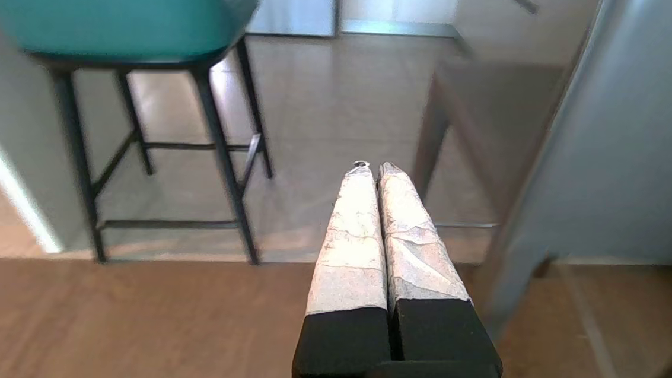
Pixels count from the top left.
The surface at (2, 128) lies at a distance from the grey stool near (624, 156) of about 109.0 cm.
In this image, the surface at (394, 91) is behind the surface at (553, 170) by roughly 155.9 cm.
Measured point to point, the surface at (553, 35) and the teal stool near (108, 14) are 136.3 cm apart.
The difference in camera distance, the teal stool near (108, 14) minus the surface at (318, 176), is -73.1 cm.
